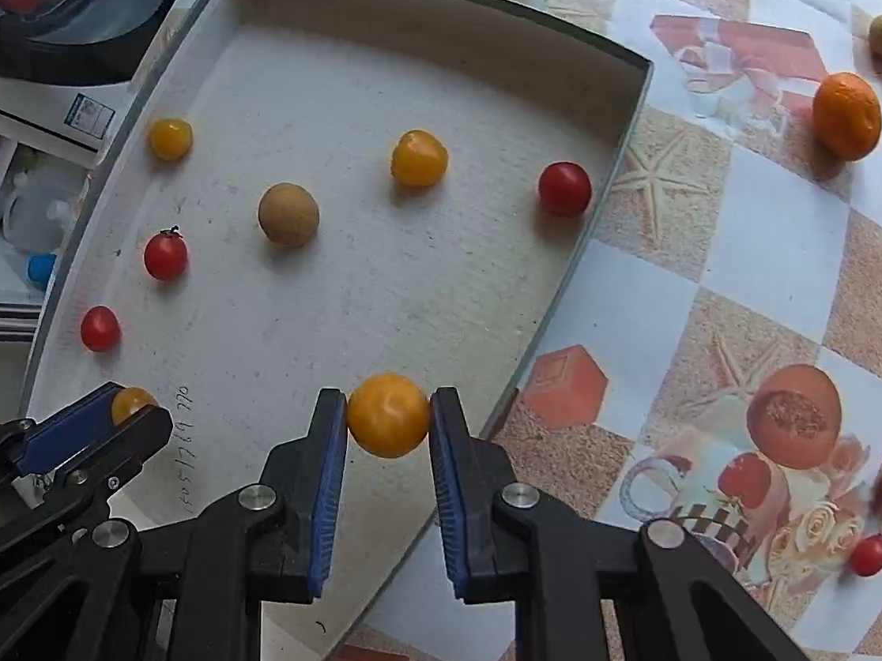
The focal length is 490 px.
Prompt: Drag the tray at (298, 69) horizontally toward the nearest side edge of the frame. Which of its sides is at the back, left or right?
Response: Right.

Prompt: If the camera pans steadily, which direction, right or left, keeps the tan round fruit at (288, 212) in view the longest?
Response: Left.

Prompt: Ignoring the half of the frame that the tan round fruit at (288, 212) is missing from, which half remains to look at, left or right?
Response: Left.

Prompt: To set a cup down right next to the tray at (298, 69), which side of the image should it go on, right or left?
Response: Left.

